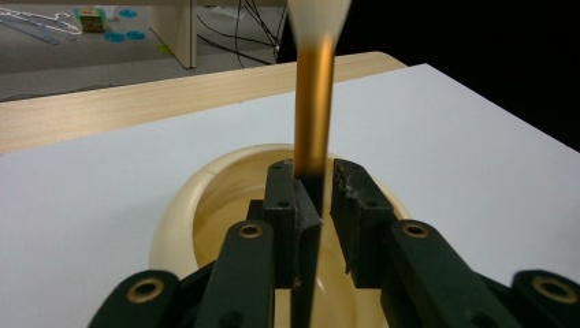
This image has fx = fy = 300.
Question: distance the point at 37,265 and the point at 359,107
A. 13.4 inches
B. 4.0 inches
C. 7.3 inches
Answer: A. 13.4 inches

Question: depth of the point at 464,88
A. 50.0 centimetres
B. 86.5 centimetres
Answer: A. 50.0 centimetres

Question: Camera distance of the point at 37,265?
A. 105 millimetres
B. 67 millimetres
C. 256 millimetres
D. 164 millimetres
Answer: D. 164 millimetres

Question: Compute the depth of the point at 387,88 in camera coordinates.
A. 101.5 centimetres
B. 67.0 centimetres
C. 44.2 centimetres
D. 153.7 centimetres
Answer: C. 44.2 centimetres

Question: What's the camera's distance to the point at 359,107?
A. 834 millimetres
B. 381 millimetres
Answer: B. 381 millimetres

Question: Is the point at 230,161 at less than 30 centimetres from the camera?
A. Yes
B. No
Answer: A. Yes

